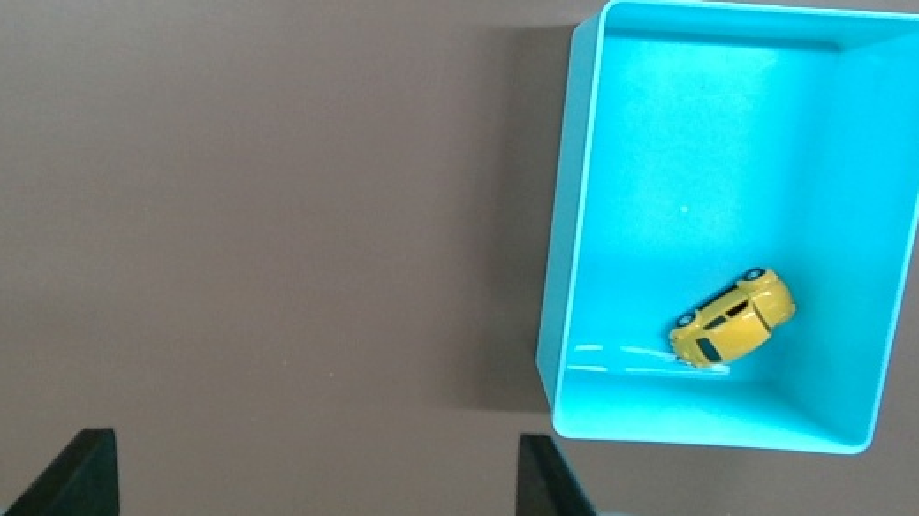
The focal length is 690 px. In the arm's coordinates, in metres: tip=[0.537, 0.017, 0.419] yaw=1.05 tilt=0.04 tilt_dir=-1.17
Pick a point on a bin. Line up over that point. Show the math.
Bin: at (575, 218)
Going straight down, the gripper lands at: (363, 196)
Offset right in the image ≈ 0.155 m
Offset up in the image ≈ -0.005 m
Image right, in the arm's axes = (cos(yaw), sin(yaw)) = (cos(1.05), sin(1.05)) = (0.498, 0.867)
Image up, in the arm's axes = (-sin(yaw), cos(yaw)) = (-0.867, 0.498)
Move = offset right × image right + offset up × image up = 0.155 × (0.498, 0.867) + (-0.005) × (-0.867, 0.498) = (0.082, 0.132) m
New position = tip + move = (0.537, 0.017) + (0.082, 0.132) = (0.619, 0.149) m
Length of the move = √(0.082² + 0.132²) = 0.155 m
Lined up already (within 0.02 m)? 0.155 ≥ 0.02, so no
